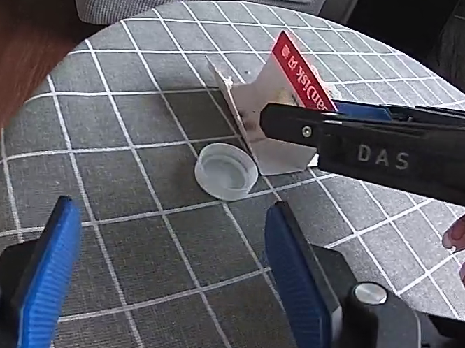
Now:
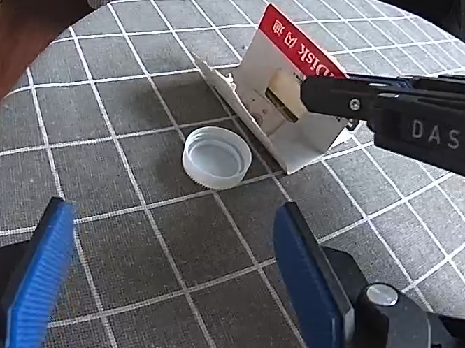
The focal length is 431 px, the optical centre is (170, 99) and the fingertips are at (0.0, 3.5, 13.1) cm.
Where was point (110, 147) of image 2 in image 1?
[129, 155]
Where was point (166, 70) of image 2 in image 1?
[178, 88]
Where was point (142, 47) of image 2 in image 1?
[155, 65]
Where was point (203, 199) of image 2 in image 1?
[213, 208]
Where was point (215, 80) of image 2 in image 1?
[222, 101]
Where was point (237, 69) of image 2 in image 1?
[238, 91]
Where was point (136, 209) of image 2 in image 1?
[154, 214]
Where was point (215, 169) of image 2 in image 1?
[225, 182]
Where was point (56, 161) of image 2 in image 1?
[79, 166]
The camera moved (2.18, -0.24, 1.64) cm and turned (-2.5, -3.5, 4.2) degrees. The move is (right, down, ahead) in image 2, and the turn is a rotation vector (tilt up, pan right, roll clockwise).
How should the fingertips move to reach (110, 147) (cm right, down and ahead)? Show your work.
In image 1: (129, 155)
Lens distortion: small
Without the rotation = (129, 155) rotated by (2.5, 3.5, -4.2) degrees = (159, 138)
Disparity in x = 159 - 110 = 49 px
Pixels from centre = 159 - 170 = -11 px
Depth = (focal length * move right - pixels from centre * move ahead) / disparity = (431 * 2.18 - (-11) * 1.64) / 49 = (939.58 - (-18.04)) / 49 = 957.62 / 49 = 19.5 cm
Right of the camera = (x - centre x) * depth / focal length = (110 - 170) * 19.5 / 431 = -2.7 cm
Down from the camera = (y - centre y) * depth / focal length = (147 - 99) * 19.5 / 431 = 2.2 cm
Offset = (right, down, depth) - fingertips = (-2.7, 2.2, 19.5) - (0.0, 3.5, 13.1) = (-2.7, -1.3, 6.4) cm
Is that point where the fingertips would close? no
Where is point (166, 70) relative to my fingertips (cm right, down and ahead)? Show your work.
In image 1: (178, 88)
Lens distortion: small
Without the rotation = (178, 88) rotated by (2.5, 3.5, -4.2) degrees = (203, 68)
Disparity in x = 203 - 166 = 37 px
Pixels from centre = 203 - 170 = 33 px
Depth = (focal length * move right - pixels from centre * move ahead) / disparity = (431 * 2.18 - 33 * 1.64) / 37 = (939.58 - 54.12) / 37 = 885.46 / 37 = 23.9 cm
Right of the camera = (x - centre x) * depth / focal length = (166 - 170) * 23.9 / 431 = -0.2 cm
Down from the camera = (y - centre y) * depth / focal length = (70 - 99) * 23.9 / 431 = -1.6 cm
Offset = (right, down, depth) - fingertips = (-0.2, -1.6, 23.9) - (0.0, 3.5, 13.1) = (-0.2, -5.1, 10.8) cm
Is that point where the fingertips would close? no
